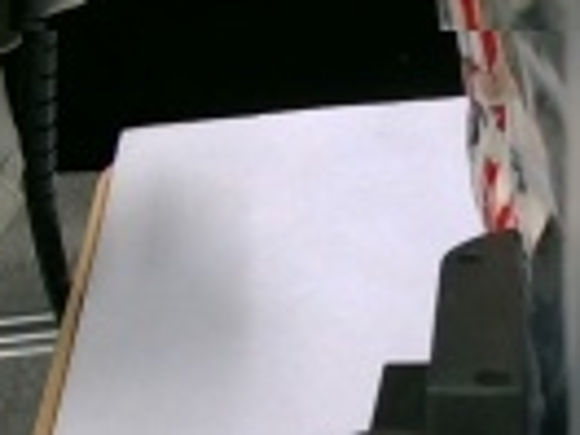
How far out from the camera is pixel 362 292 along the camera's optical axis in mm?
371

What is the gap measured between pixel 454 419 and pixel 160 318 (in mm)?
305

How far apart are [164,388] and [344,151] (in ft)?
0.52

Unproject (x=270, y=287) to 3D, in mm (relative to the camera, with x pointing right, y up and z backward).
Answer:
(-6, -27, -380)

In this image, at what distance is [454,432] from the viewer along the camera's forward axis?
0.08 m

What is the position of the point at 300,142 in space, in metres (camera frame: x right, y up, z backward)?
(0.007, 0.035, -0.466)

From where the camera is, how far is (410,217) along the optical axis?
1.330 ft

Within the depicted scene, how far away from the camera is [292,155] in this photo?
45.7cm

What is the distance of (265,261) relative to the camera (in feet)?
1.29

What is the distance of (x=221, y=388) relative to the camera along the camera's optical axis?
1.114 ft

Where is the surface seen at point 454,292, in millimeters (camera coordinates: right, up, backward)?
(16, -7, -93)

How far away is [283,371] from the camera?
34.3 cm

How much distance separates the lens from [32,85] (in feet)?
1.17

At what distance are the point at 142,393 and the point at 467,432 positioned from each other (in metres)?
0.28

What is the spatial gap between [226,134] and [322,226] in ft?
0.30

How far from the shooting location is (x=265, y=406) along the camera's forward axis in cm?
33.0
